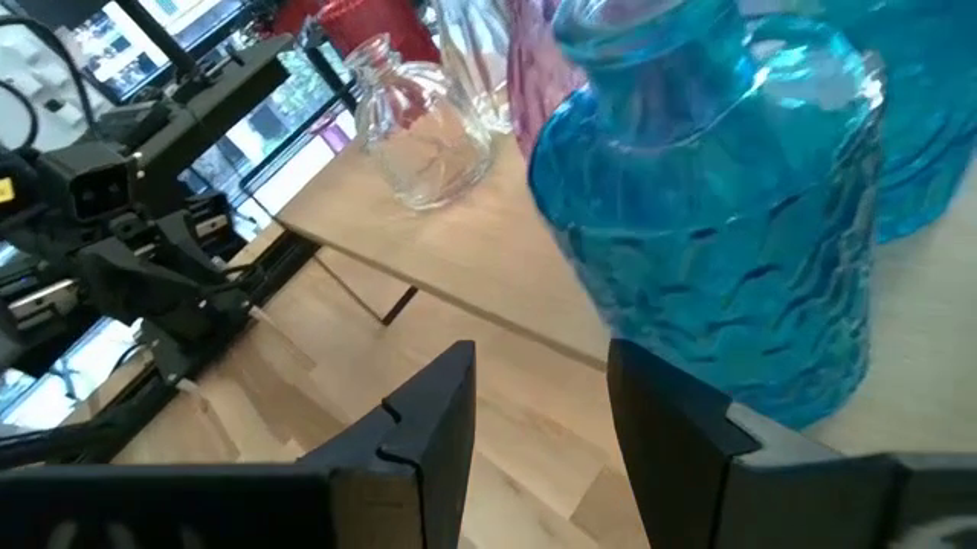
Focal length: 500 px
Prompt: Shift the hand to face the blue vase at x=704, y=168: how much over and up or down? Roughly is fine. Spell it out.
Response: Two centimetres to the right and four centimetres up.

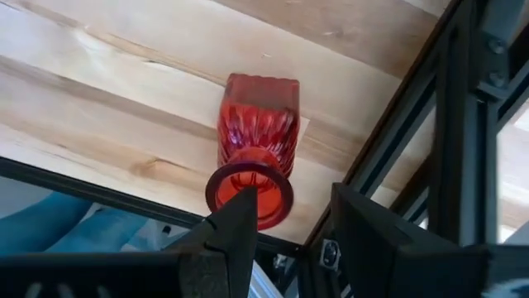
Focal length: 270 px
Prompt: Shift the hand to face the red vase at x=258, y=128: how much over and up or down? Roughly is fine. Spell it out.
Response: Two centimetres to the left and two centimetres up.

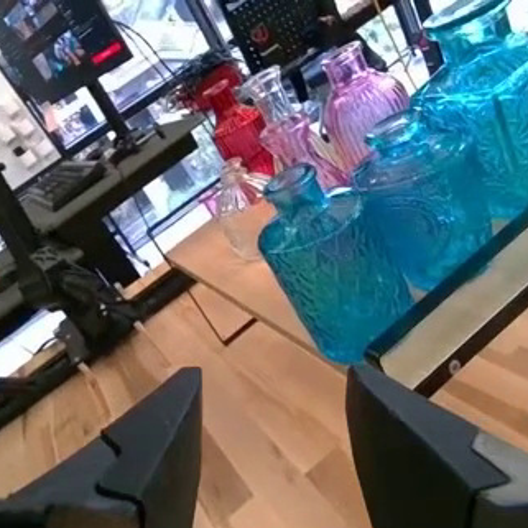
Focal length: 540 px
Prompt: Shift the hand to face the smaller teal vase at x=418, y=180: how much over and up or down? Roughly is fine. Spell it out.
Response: Nine centimetres to the right and two centimetres up.

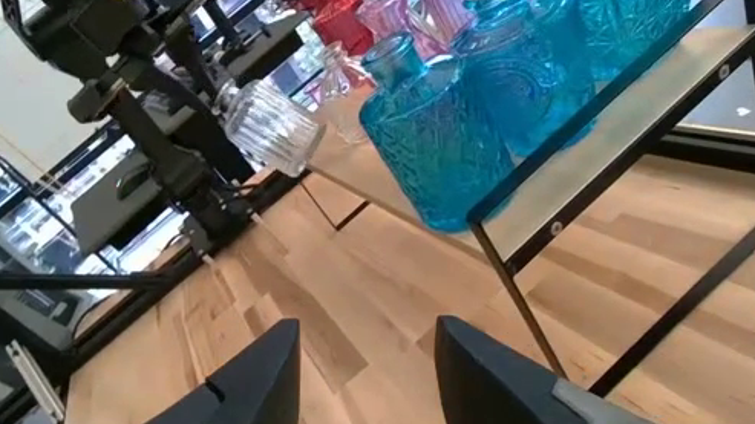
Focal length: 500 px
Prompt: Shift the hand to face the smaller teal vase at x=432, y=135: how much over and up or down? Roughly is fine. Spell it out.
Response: Five centimetres to the right and two centimetres up.

